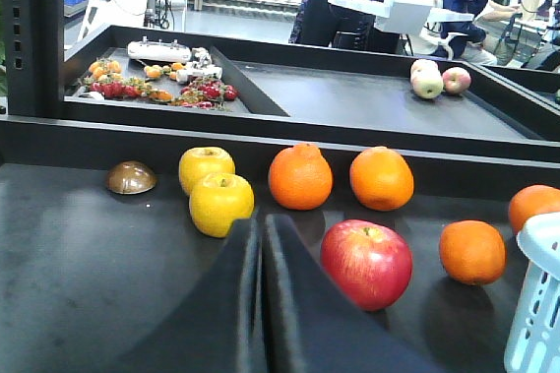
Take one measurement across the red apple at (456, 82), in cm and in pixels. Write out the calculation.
Actual span ≈ 7.9 cm
Opposite edges: (456, 67), (456, 93)
Span in pixels = 93 − 67 = 26 px
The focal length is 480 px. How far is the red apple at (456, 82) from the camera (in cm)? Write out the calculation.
Distance from the camera = focal length × actual span ÷ span in pixels = 480 × 7.9 ÷ 26 = 145.8 cm
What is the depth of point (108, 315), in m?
0.46
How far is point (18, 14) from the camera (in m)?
0.71
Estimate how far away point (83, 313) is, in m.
0.46
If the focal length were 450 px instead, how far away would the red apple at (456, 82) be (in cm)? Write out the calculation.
Distance from the camera = focal length × actual span ÷ span in pixels = 450 × 7.9 ÷ 26 = 136.7 cm
